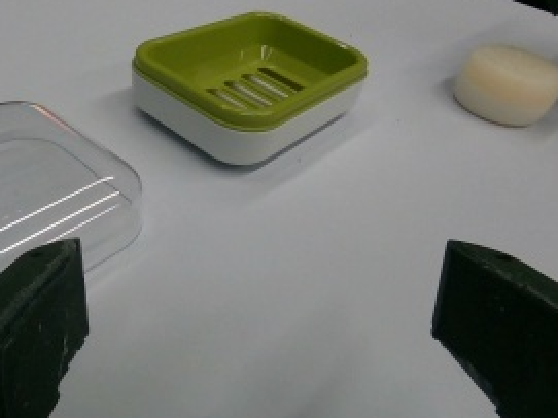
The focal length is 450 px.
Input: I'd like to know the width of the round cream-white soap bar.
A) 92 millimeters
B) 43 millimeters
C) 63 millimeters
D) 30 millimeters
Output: C) 63 millimeters
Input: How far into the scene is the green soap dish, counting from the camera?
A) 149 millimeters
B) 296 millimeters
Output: B) 296 millimeters
